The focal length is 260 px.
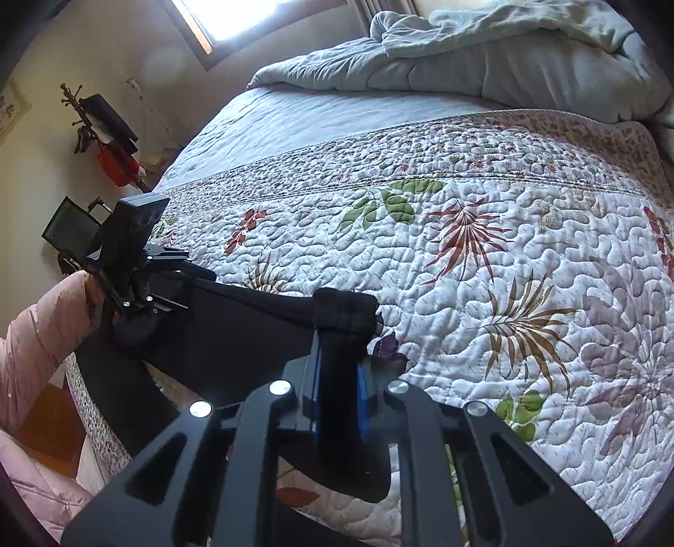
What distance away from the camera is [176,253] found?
24.8 cm

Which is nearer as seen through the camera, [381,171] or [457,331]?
[457,331]

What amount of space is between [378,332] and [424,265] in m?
0.07

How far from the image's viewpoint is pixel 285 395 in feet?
0.25

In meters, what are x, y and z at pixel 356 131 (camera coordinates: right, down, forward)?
(0.029, -0.237, 0.376)

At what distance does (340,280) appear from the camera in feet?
0.77

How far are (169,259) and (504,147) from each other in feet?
1.29

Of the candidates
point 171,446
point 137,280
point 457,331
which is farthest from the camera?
point 137,280

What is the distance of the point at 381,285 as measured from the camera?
21.5 cm

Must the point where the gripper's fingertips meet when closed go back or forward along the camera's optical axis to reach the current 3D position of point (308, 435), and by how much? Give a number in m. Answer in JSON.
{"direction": "back", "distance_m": 0.064}

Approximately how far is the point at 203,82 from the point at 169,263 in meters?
2.41

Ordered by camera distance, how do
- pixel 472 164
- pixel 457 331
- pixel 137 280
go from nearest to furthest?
pixel 457 331 → pixel 137 280 → pixel 472 164

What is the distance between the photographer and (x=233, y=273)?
30.8cm

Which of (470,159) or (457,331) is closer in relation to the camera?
(457,331)

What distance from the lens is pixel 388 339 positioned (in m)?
0.19

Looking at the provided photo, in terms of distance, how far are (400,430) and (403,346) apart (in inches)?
4.72

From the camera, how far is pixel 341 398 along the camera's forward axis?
0.11m

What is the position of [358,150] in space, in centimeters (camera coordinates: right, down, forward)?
(2.8, -18.0, 33.8)

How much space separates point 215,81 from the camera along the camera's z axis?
1.57 meters

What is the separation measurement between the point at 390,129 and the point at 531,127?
207 millimetres

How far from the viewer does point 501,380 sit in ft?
0.45

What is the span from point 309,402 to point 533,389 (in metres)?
0.15

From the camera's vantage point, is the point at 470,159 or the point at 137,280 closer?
the point at 137,280

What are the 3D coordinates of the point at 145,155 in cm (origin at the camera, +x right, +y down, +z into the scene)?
(-191.0, -119.0, 180.6)

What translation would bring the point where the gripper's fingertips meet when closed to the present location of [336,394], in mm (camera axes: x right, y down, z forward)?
(-2, 17, -21)

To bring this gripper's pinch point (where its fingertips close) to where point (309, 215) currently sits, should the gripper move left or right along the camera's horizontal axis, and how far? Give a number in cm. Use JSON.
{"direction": "left", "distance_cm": 3.6}

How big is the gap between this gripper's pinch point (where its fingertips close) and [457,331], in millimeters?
92
